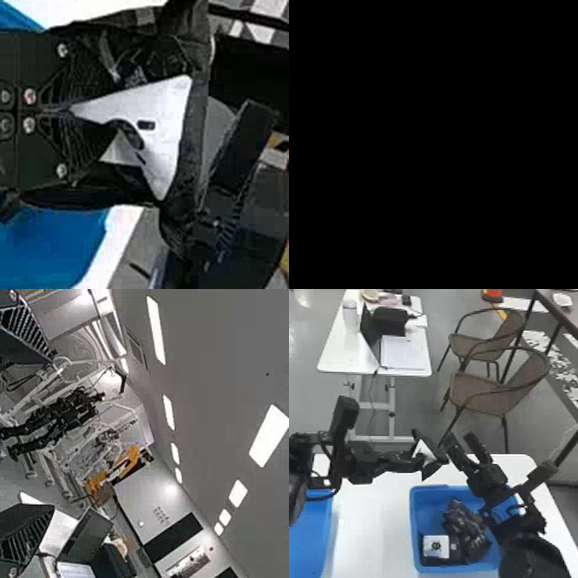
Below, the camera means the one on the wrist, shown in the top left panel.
the spot at pixel (59,85) z-depth: 157 millimeters
the spot at pixel (283,79)/the spot at pixel (63,150) farther from lens: the spot at pixel (283,79)
point-to-point distance the spot at pixel (266,79)–the spot at pixel (283,79): 87 millimeters
closest to lens, the spot at pixel (266,79) or the spot at pixel (71,105): the spot at pixel (71,105)
which farther the spot at pixel (71,156) or the spot at pixel (223,258): the spot at pixel (223,258)
the spot at pixel (223,258) / the spot at pixel (63,150) distance: 101 millimeters
the spot at pixel (59,85) to the spot at pixel (71,105) straight line: 9 millimeters
